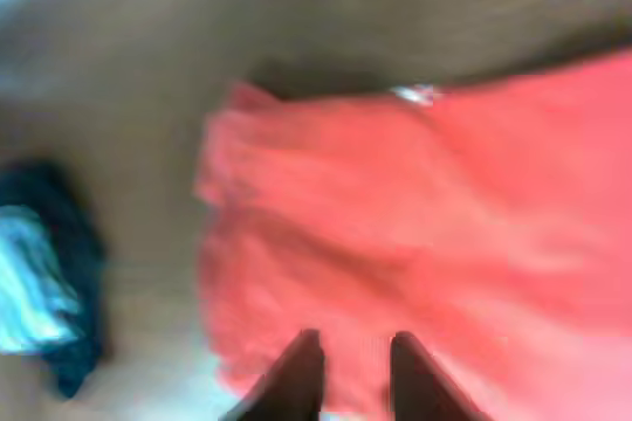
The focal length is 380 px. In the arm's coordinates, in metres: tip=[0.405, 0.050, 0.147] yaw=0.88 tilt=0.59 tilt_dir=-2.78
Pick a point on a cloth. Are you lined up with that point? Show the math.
Cloth: at (496, 220)
Going straight down, the gripper lands at: (485, 234)
Offset right in the image ≈ 0.006 m
Offset up in the image ≈ 0.009 m
Image right, in the arm's axes = (cos(yaw), sin(yaw)) = (cos(0.88), sin(0.88)) = (0.637, 0.771)
Image up, in the arm's axes = (-sin(yaw), cos(yaw)) = (-0.771, 0.637)
Move = offset right × image right + offset up × image up = 0.006 × (0.637, 0.771) + 0.009 × (-0.771, 0.637) = (-0.003, 0.010) m
Target = tip + move = (0.405, 0.050) + (-0.003, 0.010) = (0.402, 0.060) m
Length of the move = √((-0.003)² + 0.010²) = 0.010 m
Lined up (within 0.02 m)? 0.010 < 0.02, so yes
